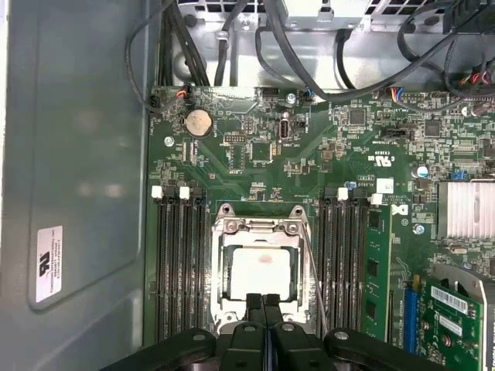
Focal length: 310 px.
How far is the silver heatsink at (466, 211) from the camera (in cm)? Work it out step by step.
Real size ≈ 4.1 cm
Endpoints: (466, 182), (466, 237)
Apparent size = 237 - 182 = 55 px
Distance from the camera = focal length · real size / apparent size = 310 · 4.1 / 55 = 23.1 cm
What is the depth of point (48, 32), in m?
0.12
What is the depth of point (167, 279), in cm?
23.7
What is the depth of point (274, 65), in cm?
25.2
